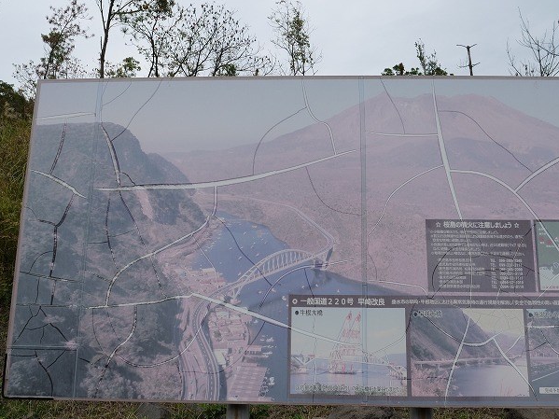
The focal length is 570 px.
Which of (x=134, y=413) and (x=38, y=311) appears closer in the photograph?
(x=38, y=311)

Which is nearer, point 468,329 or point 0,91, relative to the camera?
point 468,329

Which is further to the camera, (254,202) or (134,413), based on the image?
(134,413)

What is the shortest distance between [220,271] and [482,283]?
1.38 meters

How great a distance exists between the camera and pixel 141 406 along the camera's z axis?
19.6 ft

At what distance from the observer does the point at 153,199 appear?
319cm

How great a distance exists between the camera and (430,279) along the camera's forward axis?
9.64ft

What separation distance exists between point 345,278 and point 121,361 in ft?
4.13

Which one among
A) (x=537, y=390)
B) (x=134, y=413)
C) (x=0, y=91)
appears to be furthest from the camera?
(x=0, y=91)

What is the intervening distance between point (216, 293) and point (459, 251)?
1.30m

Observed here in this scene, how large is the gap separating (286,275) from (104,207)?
1092 millimetres

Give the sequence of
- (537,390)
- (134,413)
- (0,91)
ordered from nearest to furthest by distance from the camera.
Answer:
(537,390)
(134,413)
(0,91)

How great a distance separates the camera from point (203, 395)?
9.58 ft

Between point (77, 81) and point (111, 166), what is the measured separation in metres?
0.59

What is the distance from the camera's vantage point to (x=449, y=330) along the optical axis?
9.42 feet

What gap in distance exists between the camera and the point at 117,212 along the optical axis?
3.18 metres

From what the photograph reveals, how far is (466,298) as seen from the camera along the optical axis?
2.91 metres

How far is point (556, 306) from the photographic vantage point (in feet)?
9.48

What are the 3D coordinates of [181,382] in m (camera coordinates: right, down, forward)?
(-0.51, 0.90, 2.94)

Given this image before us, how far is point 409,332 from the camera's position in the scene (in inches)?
113

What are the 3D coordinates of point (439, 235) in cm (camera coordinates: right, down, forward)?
(85, 14, 301)

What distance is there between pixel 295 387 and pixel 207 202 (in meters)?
1.10

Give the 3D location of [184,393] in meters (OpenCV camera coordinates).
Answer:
(-0.49, 0.95, 2.93)
